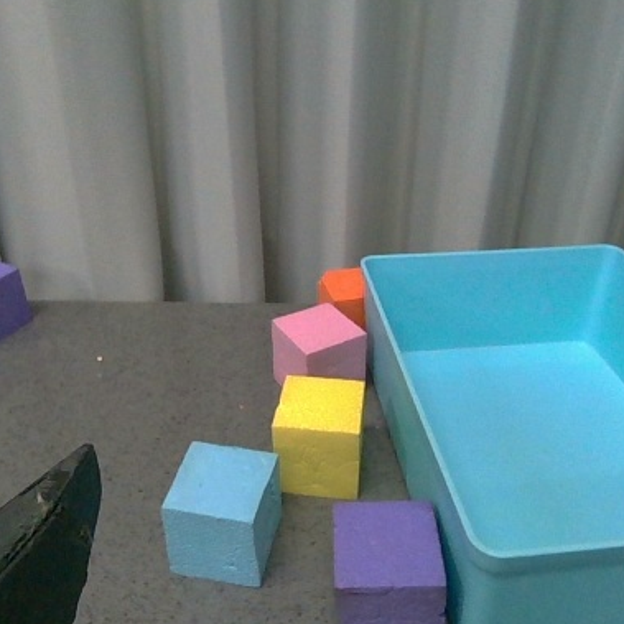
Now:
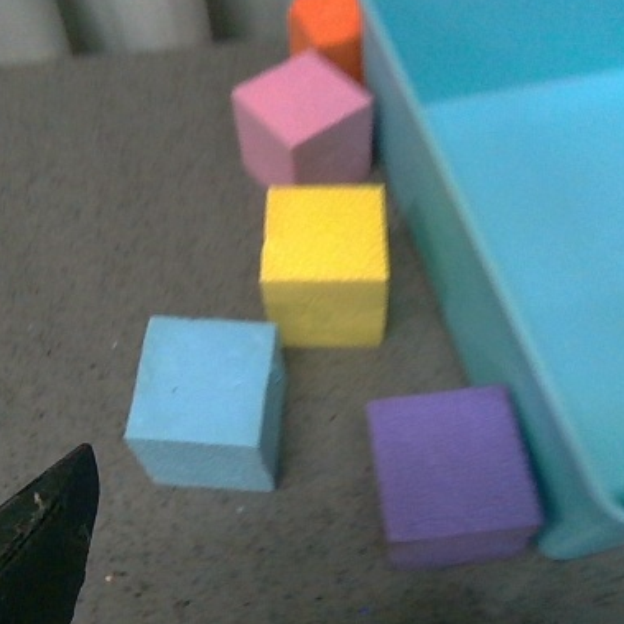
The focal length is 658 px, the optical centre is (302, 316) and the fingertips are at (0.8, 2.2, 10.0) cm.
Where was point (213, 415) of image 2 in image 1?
[225, 501]
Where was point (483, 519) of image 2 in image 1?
[405, 579]
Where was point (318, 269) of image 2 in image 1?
[312, 422]
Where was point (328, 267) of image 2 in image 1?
[319, 422]
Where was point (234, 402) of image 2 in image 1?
[240, 495]
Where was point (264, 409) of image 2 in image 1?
[260, 503]
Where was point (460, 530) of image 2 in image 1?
[388, 585]
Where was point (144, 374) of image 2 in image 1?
[182, 472]
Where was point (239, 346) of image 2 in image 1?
[250, 464]
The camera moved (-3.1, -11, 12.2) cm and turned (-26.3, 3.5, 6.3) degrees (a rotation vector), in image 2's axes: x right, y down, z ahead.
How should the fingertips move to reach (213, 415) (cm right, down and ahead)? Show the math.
Match in image 1: (225, 501)
Lens distortion: small
With the camera's turn undone = (225, 501) rotated by (26.3, -3.5, -6.3) degrees = (189, 203)
Parallax in y = 203 - 415 = -212 px
Pixels from centre = 203 - 316 = -113 px
Depth = (focal length · move down - pixels from centre · move ahead) / parallax = (658 · (-11) - (-113) · 12.2) / (-212) = (-7238 - (-1378.6)) / (-212) = -5859.4 / (-212) = 27.6 cm
Right of the camera = (x - centre x) · depth / focal length = (213 - 302) · 27.6 / 658 = -3.7 cm
Down from the camera = (y - centre y) · depth / focal length = (415 - 316) · 27.6 / 658 = 4.2 cm
Offset = (right, down, depth) - fingertips = (-3.7, 4.2, 27.6) - (0.8, 2.2, 10.0) = (-4.5, 2.0, 17.6) cm
Would the fingertips close on that exact spot? no
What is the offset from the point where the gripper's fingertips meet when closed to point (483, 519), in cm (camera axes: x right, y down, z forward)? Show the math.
Match in image 1: (405, 579)
Lens distortion: small
With the camera's turn undone = (405, 579) rotated by (26.3, -3.5, -6.3) degrees = (368, 254)
Parallax in y = 254 - 519 = -265 px
Pixels from centre = 254 - 316 = -62 px
Depth = (focal length · move down - pixels from centre · move ahead) / parallax = (658 · (-11) - (-62) · 12.2) / (-265) = (-7238 - (-756.4)) / (-265) = -6481.6 / (-265) = 24.5 cm
Right of the camera = (x - centre x) · depth / focal length = (483 - 302) · 24.5 / 658 = 6.7 cm
Down from the camera = (y - centre y) · depth / focal length = (519 - 316) · 24.5 / 658 = 7.6 cm
Offset = (right, down, depth) - fingertips = (6.7, 7.6, 24.5) - (0.8, 2.2, 10.0) = (5.9, 5.4, 14.5) cm
Would the fingertips close on that exact spot? no
